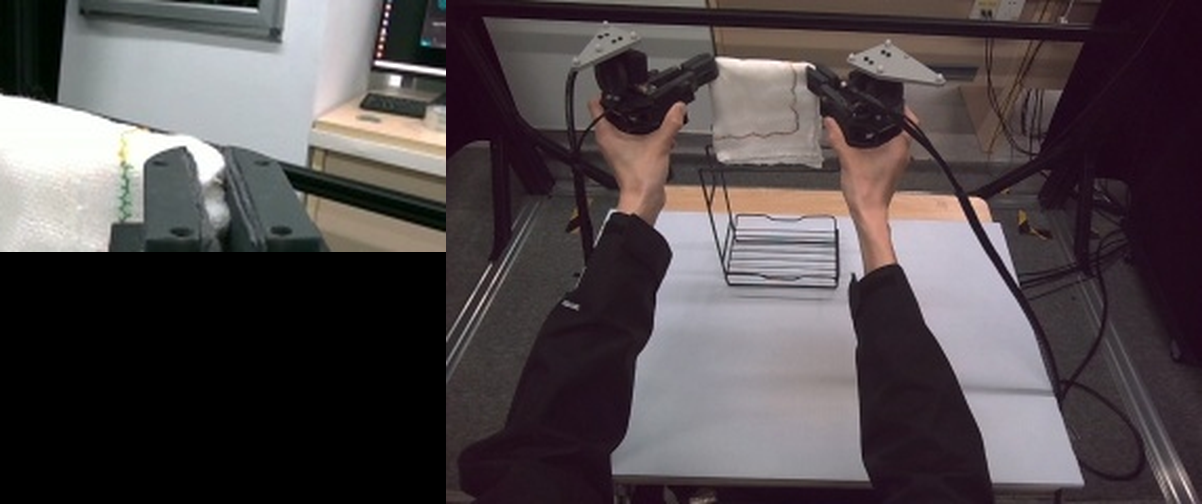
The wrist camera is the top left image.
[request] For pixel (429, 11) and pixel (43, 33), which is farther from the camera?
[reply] Pixel (429, 11)
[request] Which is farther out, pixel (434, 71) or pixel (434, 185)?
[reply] Pixel (434, 71)
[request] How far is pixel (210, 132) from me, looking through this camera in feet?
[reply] 4.8 ft
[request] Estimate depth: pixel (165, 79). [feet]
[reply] 5.0 ft
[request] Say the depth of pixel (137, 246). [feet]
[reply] 0.3 ft
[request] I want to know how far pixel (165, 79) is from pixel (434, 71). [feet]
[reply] 2.4 ft
